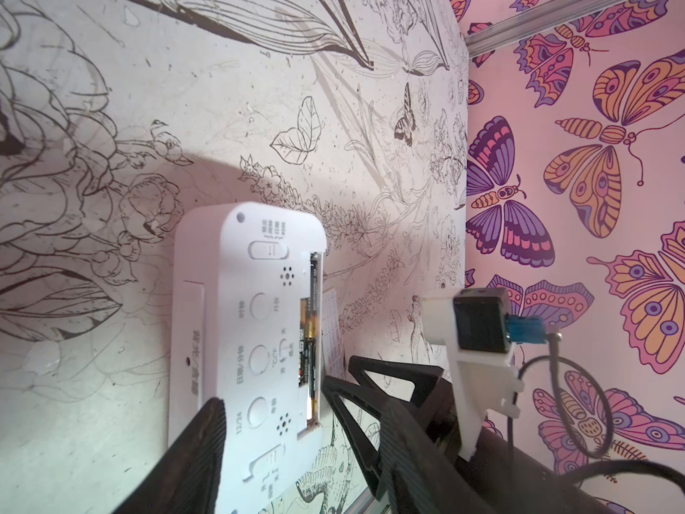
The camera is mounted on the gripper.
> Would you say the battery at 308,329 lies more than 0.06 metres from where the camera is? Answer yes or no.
Yes.
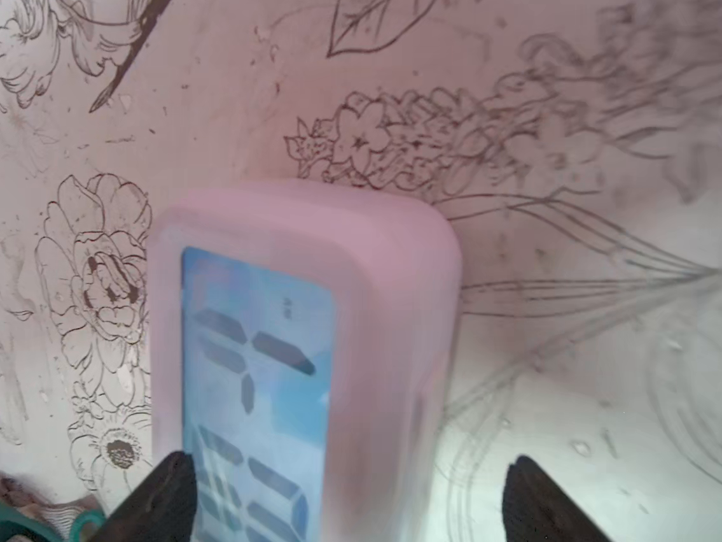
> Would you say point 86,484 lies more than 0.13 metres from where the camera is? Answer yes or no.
Yes.
